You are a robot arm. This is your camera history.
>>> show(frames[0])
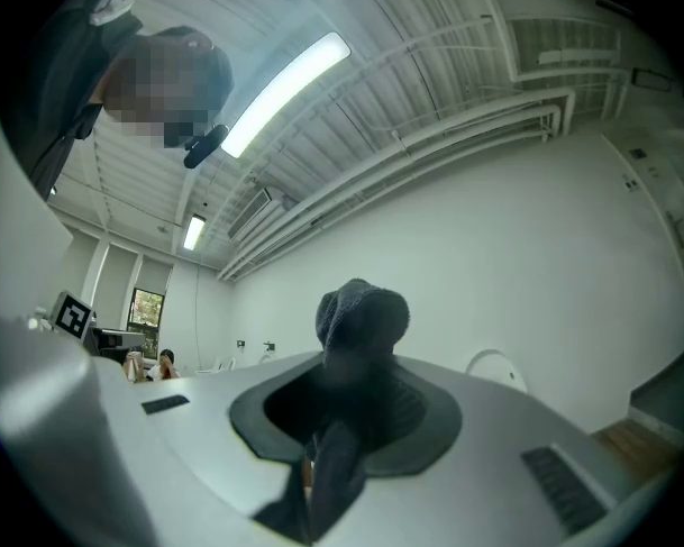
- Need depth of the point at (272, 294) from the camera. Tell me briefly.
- 254 cm.
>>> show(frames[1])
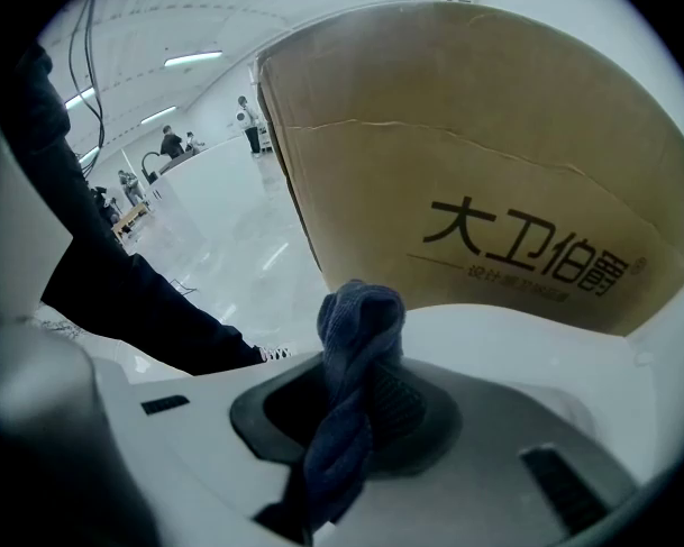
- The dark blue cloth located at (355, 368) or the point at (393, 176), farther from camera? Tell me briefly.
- Farther: the point at (393, 176)
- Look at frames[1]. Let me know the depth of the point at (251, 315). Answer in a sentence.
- Its depth is about 65 cm.
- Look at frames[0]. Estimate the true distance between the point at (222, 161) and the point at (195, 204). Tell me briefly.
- Around 98 cm.
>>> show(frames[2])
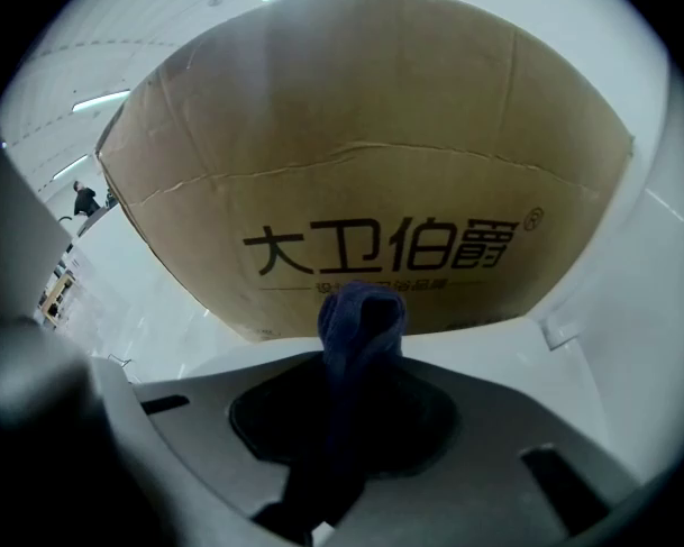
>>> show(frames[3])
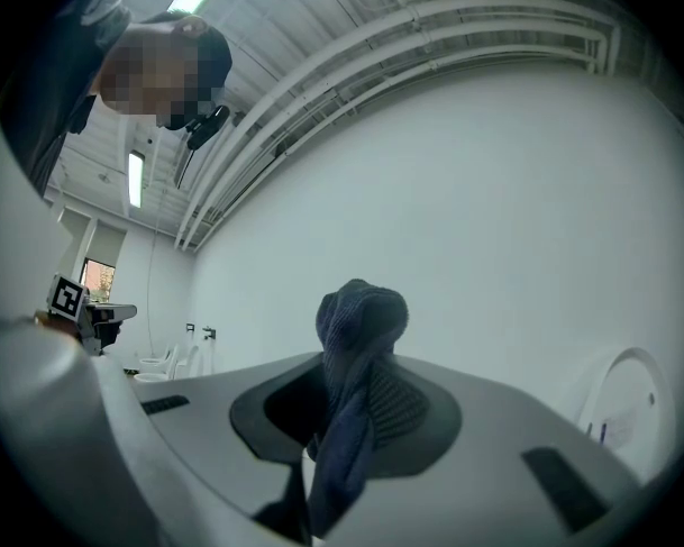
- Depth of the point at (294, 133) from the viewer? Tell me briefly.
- Approximately 115 cm.
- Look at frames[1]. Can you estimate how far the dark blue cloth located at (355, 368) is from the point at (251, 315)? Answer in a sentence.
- The distance is about 70 cm.
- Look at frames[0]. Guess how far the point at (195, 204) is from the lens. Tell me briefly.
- Around 192 cm.
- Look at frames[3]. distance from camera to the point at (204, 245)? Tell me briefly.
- About 240 cm.
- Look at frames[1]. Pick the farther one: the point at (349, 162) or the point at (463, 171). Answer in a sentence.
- The point at (349, 162) lies farther out.
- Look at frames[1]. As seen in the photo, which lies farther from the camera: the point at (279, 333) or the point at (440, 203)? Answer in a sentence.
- The point at (279, 333) is more distant.
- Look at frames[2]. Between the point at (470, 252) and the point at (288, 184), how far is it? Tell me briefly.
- 23 cm or so.
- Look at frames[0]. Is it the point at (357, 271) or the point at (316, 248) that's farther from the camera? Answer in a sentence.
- I'd go with the point at (316, 248).
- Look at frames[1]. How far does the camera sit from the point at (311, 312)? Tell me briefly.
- Depth: 61 cm.
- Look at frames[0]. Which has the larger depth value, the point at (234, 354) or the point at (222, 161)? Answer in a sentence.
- The point at (234, 354) is further.
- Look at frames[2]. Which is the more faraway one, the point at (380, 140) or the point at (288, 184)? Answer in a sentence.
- I think the point at (288, 184).
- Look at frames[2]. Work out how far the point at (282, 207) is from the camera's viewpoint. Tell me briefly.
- 16 cm.
